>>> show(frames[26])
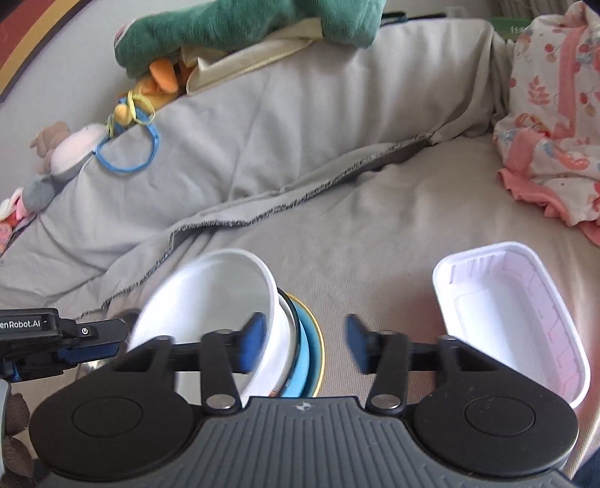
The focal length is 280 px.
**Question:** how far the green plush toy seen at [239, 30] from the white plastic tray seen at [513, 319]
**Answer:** 55.8 cm.

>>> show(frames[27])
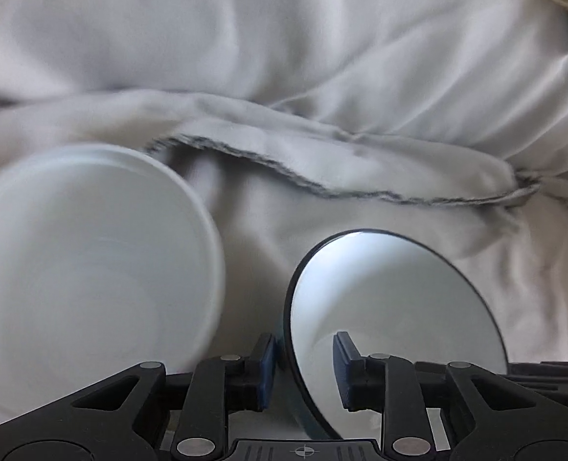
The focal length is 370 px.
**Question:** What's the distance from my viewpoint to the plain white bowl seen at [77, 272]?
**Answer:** 21.4 cm.

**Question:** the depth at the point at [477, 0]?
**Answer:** 27.4 cm.

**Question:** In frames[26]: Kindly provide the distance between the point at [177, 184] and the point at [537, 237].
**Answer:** 63.3 cm.

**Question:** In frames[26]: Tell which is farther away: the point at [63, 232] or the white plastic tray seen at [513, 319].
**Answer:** The point at [63, 232].

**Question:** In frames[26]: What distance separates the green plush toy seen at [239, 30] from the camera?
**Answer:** 35.5 cm.

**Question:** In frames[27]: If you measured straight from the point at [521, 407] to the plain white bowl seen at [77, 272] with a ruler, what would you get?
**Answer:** 24.4 cm.

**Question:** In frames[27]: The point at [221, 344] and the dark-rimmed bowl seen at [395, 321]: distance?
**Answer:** 10.4 cm.

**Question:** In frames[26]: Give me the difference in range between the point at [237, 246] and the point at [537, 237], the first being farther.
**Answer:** 20.4 cm.

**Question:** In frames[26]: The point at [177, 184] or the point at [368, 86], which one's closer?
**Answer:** The point at [368, 86].

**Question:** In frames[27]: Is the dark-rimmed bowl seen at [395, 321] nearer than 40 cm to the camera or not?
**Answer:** Yes.

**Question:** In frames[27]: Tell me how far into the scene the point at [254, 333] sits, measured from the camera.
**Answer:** 22.4 cm.

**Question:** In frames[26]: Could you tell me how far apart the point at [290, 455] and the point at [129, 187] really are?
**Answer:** 64.7 cm.

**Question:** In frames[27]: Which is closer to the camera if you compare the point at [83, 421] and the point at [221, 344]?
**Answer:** The point at [83, 421].

